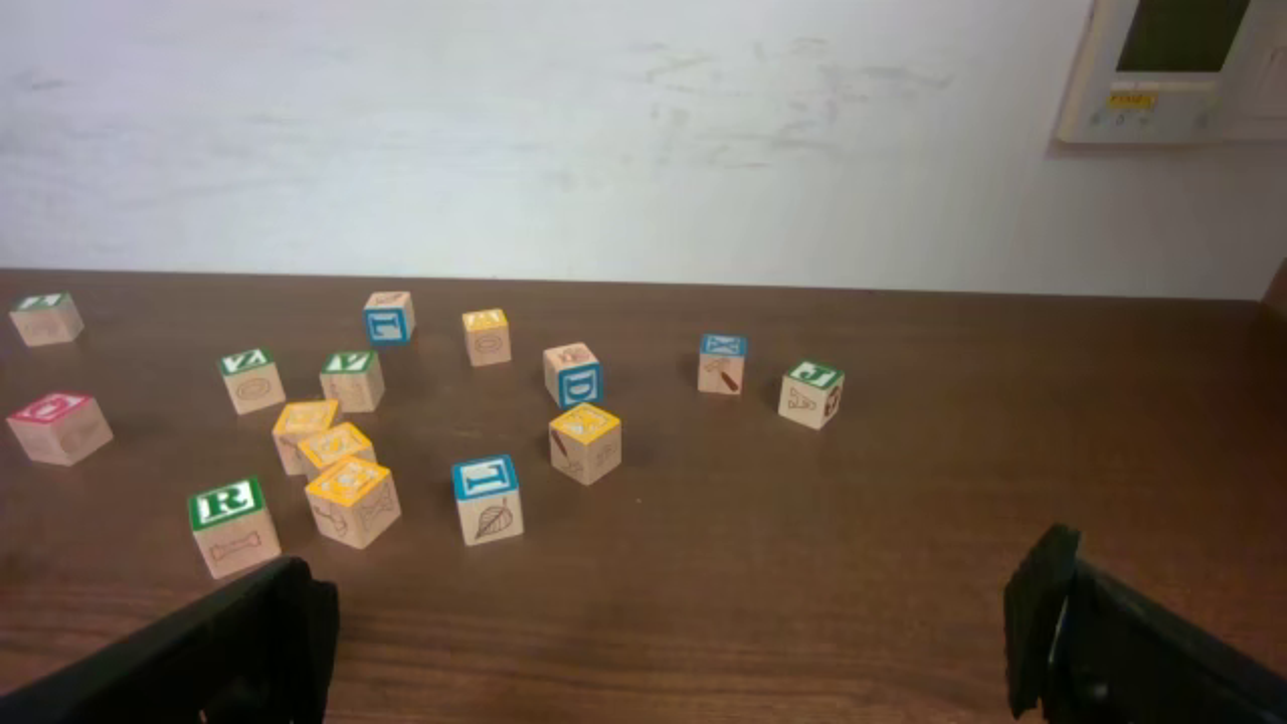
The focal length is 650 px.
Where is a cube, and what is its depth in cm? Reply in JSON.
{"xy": [485, 479], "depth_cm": 33.0}
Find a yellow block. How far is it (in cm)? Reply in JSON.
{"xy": [584, 423], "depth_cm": 37.2}
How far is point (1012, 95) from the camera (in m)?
0.54
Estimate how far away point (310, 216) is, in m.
0.61
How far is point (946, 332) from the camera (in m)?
0.55
